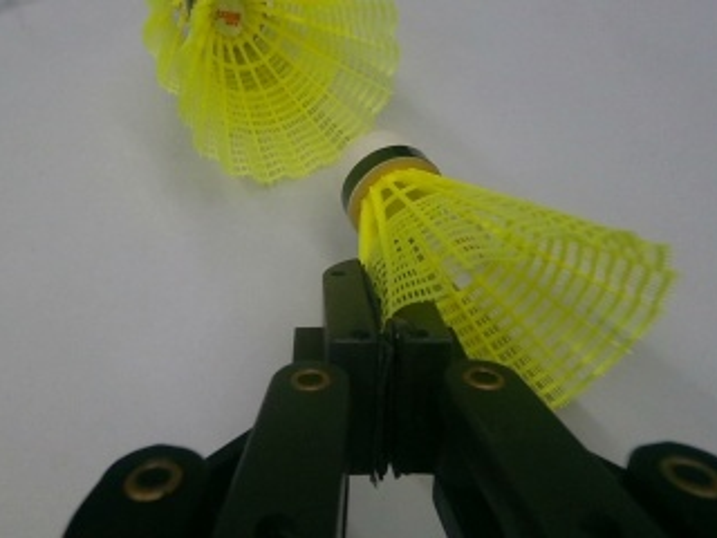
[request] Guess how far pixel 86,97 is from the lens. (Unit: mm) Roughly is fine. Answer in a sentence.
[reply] The z-distance from the camera to pixel 86,97 is 173 mm.
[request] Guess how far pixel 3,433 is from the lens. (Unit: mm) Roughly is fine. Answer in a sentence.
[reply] The z-distance from the camera to pixel 3,433 is 116 mm.
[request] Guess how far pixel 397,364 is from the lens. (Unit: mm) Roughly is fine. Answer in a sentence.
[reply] The z-distance from the camera to pixel 397,364 is 79 mm.
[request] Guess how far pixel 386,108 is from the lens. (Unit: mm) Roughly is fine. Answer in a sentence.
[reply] The z-distance from the camera to pixel 386,108 is 170 mm.
